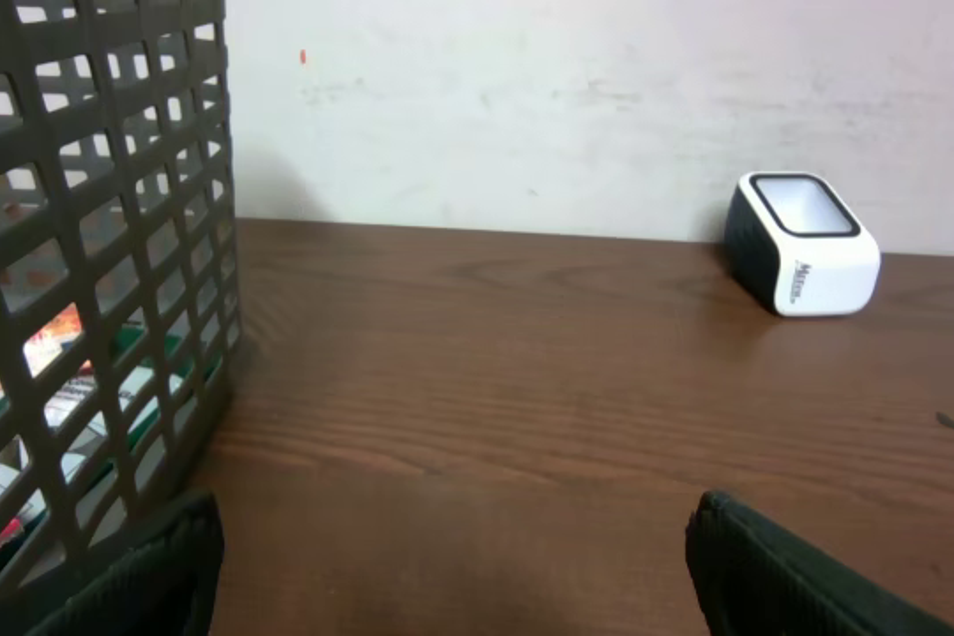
- In the wrist cam view, is the basket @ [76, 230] up or down from where the gripper points, and by how much? Give it in cm. Just the number. Count up as positive.
= 1.8
- In the direction the fingers point, how far is the basket ahead of the jaws? Give it in cm. Just the number.
= 10.4
- left or right of the gripper, the basket?
= left
